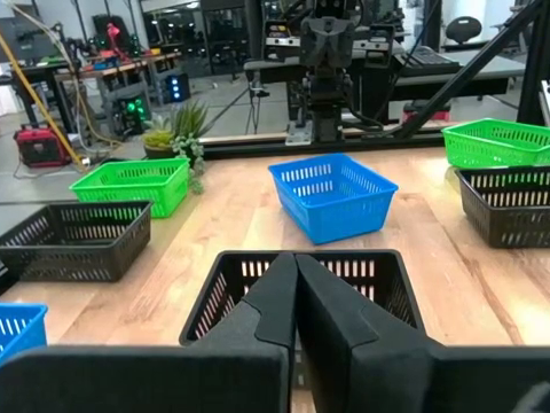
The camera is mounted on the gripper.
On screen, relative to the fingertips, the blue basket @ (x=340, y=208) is higher.
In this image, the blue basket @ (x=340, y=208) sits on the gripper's right.
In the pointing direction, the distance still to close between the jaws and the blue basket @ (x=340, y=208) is 286 mm.
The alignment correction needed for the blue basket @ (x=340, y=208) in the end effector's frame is 73 mm to the right and 81 mm down.
